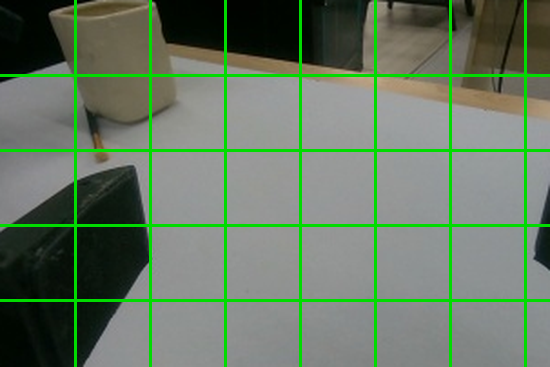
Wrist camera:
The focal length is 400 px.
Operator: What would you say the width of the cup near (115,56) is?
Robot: 9.9 cm.
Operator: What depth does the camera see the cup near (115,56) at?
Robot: 37.4 cm.
